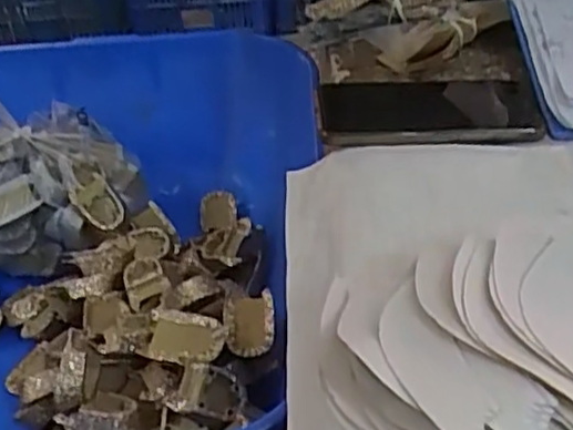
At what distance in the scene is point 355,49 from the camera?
26.15 inches

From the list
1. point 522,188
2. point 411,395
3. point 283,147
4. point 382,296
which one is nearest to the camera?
point 411,395

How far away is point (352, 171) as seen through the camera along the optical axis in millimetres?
532

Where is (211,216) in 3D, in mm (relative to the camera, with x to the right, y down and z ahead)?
(-87, 2, 852)

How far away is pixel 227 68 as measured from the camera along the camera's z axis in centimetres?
91.2

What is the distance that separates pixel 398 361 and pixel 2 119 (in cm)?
60.4

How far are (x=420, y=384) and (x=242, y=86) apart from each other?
2.110 feet

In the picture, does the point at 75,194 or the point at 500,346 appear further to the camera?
the point at 75,194

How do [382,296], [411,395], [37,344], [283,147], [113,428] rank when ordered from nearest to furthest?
[411,395] < [382,296] < [113,428] < [37,344] < [283,147]

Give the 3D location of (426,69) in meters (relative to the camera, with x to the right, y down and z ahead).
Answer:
(0.115, -0.120, 0.608)

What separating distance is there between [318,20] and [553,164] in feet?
0.835

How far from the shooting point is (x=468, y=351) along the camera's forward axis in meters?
0.334

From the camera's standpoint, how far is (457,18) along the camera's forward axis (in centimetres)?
68.0

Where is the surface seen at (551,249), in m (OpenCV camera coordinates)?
(0.139, 0.018, 0.388)

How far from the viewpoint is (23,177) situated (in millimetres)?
755

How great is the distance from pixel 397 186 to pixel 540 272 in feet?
0.476

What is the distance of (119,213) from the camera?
0.756m

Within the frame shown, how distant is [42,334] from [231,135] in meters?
0.337

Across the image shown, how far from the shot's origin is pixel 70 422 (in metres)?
0.573

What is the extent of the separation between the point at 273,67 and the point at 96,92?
0.802 feet

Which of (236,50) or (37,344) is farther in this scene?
(236,50)

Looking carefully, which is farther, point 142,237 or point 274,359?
point 142,237

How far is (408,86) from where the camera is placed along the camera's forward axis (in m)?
0.597
